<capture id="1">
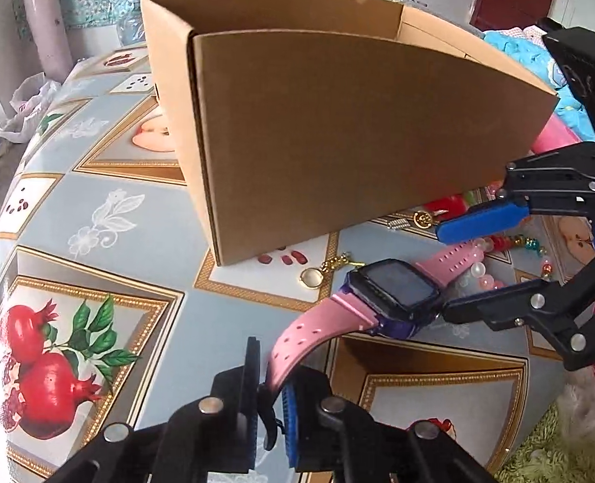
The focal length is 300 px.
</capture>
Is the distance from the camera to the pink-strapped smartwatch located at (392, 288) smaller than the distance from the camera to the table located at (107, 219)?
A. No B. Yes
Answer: B
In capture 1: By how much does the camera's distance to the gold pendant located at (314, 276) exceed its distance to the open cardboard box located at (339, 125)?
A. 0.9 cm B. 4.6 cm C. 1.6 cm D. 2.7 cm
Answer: B
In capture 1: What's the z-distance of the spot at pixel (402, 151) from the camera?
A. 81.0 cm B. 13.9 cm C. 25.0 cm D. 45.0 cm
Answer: B
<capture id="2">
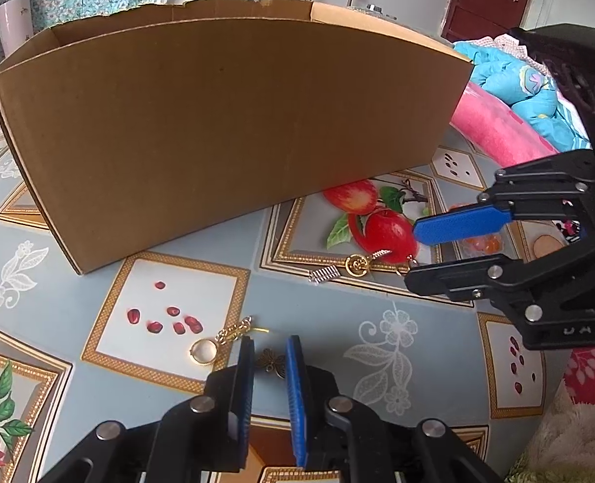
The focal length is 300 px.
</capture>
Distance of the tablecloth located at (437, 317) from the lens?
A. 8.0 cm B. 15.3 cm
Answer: B
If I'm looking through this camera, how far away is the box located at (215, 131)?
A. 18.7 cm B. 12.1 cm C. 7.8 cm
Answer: B
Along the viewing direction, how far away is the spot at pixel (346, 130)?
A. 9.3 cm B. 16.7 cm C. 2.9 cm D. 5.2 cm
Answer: B
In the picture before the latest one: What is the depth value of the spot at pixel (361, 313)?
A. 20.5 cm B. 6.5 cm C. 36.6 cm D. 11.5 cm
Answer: D
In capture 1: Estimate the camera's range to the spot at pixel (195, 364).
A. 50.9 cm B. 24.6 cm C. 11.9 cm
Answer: C
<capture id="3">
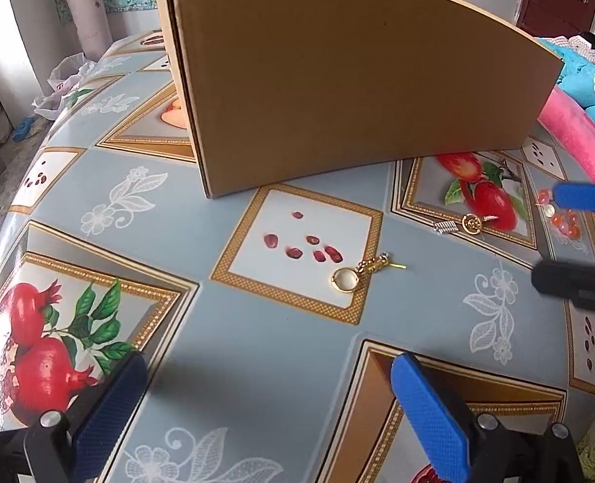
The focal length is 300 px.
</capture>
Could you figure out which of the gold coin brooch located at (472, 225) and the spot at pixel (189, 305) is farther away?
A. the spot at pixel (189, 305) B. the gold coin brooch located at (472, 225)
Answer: B
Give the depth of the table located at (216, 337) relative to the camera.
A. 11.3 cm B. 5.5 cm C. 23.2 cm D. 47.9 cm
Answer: A
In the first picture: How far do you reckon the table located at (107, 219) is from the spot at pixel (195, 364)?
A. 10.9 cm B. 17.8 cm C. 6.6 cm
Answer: A
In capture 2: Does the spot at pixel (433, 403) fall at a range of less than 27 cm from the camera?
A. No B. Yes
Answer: B
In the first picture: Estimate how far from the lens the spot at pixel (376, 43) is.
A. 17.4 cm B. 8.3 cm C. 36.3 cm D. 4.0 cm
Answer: B
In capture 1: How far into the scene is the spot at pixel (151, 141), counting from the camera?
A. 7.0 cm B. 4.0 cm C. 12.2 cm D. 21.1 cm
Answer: D
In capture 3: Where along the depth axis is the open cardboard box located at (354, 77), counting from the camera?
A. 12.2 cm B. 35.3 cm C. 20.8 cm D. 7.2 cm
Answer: A
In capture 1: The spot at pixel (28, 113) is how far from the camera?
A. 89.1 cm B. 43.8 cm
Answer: A
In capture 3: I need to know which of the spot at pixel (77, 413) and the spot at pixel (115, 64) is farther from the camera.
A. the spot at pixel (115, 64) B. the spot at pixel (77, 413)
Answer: A
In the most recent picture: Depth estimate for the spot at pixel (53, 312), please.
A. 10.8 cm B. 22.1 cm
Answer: A
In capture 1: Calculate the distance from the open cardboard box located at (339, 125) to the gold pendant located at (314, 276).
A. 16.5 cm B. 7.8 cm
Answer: B
